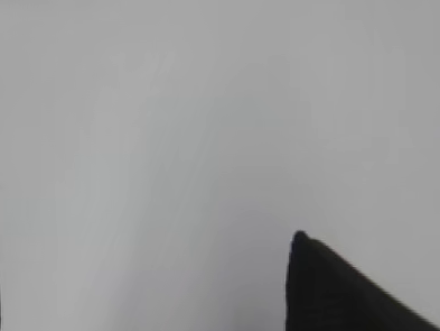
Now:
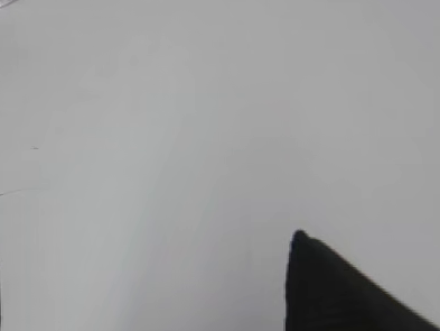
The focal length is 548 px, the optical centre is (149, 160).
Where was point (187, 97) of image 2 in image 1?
[173, 117]
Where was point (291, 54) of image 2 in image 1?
[289, 63]
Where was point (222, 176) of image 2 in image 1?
[213, 213]
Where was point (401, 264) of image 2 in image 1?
hidden
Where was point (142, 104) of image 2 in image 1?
[123, 128]
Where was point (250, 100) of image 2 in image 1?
[243, 119]
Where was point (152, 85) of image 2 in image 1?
[134, 105]
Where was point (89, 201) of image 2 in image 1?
[64, 247]
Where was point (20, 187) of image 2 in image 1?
out of view
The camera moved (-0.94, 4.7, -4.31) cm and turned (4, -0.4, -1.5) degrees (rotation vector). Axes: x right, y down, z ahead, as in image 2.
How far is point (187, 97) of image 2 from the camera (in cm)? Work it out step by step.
Match in image 1: (173, 117)
Lens distortion: small
With the camera's turn undone = (173, 117) rotated by (-4, 0.4, 1.5) degrees = (177, 156)
Parallax in y = 156 - 97 = 59 px
Pixels from centre = 156 - 160 = -4 px
Depth = (focal length * move down - pixels from centre * move ahead) / parallax = (548 * 4.7 - (-4) * (-4.31)) / 59 = (2575.6 - 17.24) / 59 = 2558.36 / 59 = 43.4 cm
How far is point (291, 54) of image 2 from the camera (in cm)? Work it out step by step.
Match in image 1: (289, 63)
Lens distortion: small
With the camera's turn undone = (289, 63) rotated by (-4, 0.4, 1.5) degrees = (294, 106)
Parallax in y = 106 - 54 = 52 px
Pixels from centre = 106 - 160 = -54 px
Depth = (focal length * move down - pixels from centre * move ahead) / parallax = (548 * 4.7 - (-54) * (-4.31)) / 52 = (2575.6 - 232.74) / 52 = 2342.86 / 52 = 45.1 cm
